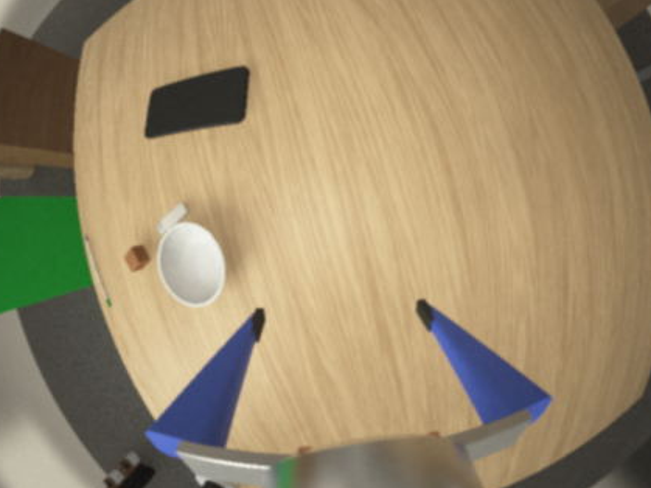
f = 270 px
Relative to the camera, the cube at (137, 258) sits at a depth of 274 mm.
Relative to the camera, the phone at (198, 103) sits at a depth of 257 mm.
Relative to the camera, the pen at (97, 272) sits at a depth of 311 mm.
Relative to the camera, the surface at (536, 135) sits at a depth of 221 mm.
